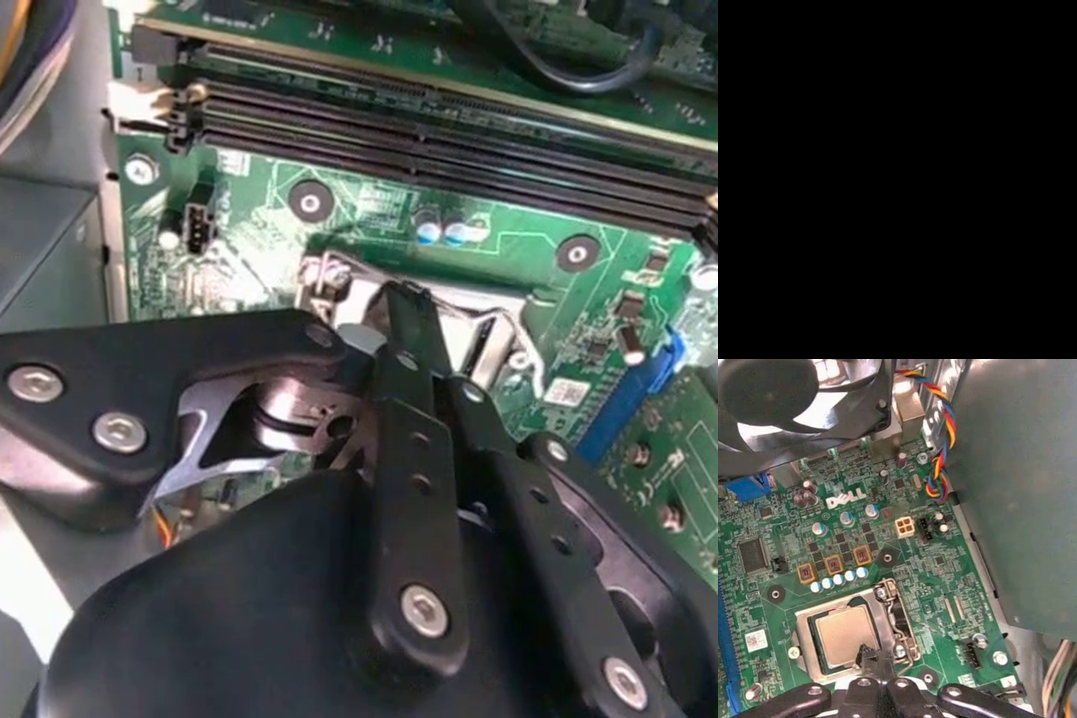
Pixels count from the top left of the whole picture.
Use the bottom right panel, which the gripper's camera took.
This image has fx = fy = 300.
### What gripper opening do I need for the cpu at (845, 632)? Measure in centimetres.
3.2

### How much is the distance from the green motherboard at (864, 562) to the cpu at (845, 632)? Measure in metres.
0.044

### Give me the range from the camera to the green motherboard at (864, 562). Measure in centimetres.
18.5

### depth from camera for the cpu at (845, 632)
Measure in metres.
0.178

